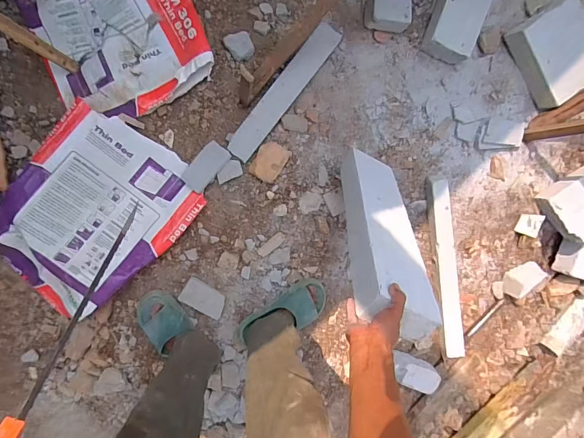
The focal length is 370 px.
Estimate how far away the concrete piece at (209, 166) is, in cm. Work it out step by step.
Opposite edges: (222, 146), (189, 187)
Real size: about 14.6 cm
Apparent size = sqrt((222 - 189)^2 + (187 - 146)^2) = 53 px
Distance = focal length * real size / apparent size = 370 * 14.6 / 53 = 101.9 cm
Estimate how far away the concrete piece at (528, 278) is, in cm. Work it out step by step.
Opposite edges: (504, 293), (539, 265)
Real size: about 15.0 cm
Apparent size = sqrt((539 - 504)^2 + (293 - 265)^2) = 45 px
Distance = focal length * real size / apparent size = 370 * 15.0 / 45 = 123.3 cm
